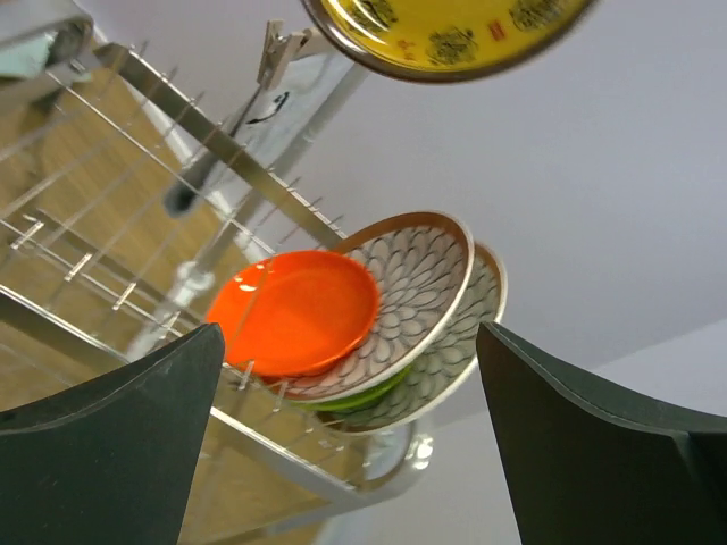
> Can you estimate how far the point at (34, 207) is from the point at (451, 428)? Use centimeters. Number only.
77.5
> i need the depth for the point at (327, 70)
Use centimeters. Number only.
51.3
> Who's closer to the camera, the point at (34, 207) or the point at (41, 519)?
point at (41, 519)
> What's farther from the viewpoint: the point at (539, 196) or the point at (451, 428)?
point at (451, 428)
